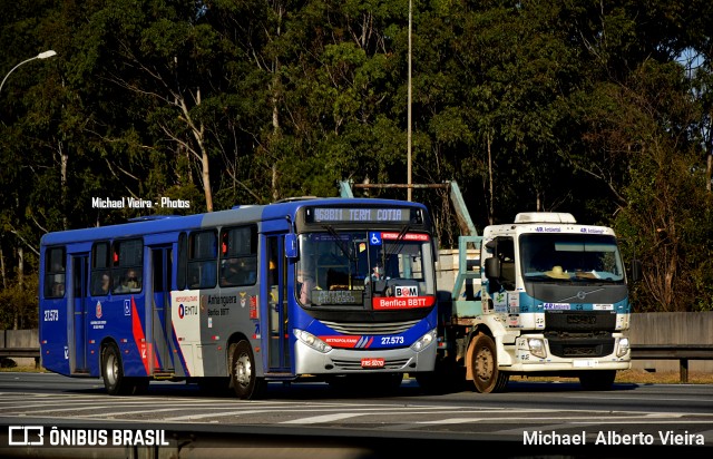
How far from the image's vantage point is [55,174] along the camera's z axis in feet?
233

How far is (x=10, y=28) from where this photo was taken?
253 ft

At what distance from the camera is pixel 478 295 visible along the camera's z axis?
79.4ft

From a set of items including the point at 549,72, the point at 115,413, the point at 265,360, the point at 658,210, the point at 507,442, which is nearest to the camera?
the point at 507,442

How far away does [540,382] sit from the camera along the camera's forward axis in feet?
96.2

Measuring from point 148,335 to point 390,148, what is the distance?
28920 millimetres

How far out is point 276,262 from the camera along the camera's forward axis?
23.2m

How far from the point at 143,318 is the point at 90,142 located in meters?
42.3

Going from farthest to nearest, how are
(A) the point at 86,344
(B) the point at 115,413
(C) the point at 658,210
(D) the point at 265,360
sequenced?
1. (C) the point at 658,210
2. (A) the point at 86,344
3. (D) the point at 265,360
4. (B) the point at 115,413

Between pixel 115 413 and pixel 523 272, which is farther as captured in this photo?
pixel 523 272

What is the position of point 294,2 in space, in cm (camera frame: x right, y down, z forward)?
(-264, -968, 6688)

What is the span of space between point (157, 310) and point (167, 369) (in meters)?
1.08

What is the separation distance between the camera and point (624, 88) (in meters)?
54.9

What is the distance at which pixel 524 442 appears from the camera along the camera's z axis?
641 cm

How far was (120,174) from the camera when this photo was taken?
241 feet

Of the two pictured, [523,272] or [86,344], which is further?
[86,344]

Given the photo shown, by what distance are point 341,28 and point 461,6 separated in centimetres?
685

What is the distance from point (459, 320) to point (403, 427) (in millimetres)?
9133

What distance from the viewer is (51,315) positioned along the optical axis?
3031cm

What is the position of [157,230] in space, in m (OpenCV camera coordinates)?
(-3.39, 0.01, 26.67)

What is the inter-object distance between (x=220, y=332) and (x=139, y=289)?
3.19 metres

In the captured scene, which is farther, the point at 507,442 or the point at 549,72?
the point at 549,72

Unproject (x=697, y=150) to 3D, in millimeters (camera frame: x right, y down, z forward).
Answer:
(11588, -2665, 53156)
